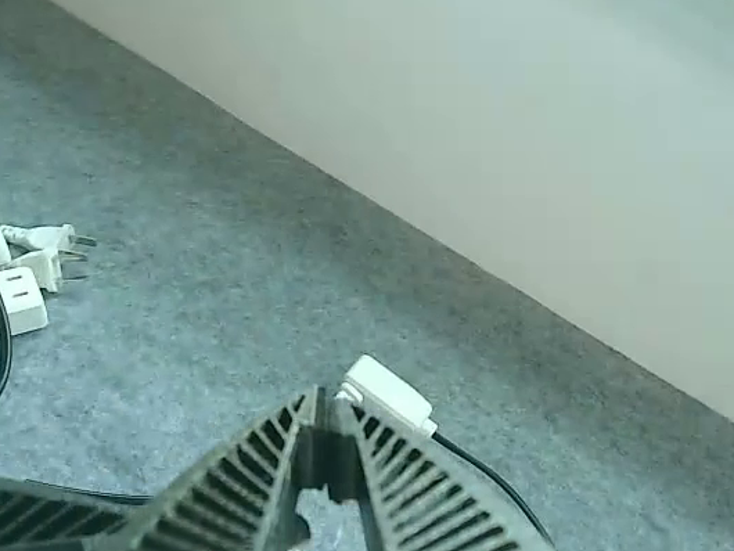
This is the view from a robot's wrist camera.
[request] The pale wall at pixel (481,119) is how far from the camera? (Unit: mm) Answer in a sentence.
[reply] In this image, the depth of the pale wall at pixel (481,119) is roughly 430 millimetres.
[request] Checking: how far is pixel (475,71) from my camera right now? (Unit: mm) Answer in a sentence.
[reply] The photo places pixel (475,71) at a depth of 415 millimetres.
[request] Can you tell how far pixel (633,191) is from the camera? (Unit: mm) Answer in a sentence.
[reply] Pixel (633,191) appears at a camera distance of 408 millimetres.
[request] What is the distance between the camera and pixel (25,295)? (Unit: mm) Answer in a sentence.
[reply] The camera depth at pixel (25,295) is 291 millimetres.
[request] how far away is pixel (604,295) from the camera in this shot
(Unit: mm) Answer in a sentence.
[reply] As far as I can tell, pixel (604,295) is 456 millimetres from the camera.
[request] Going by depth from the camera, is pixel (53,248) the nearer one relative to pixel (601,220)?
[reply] Yes
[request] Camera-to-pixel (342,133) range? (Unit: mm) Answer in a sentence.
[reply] From where the picture was taken, pixel (342,133) is about 486 millimetres away.
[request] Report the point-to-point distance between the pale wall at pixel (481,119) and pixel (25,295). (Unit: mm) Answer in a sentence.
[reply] distance from the pale wall at pixel (481,119) to pixel (25,295) is roughly 296 millimetres
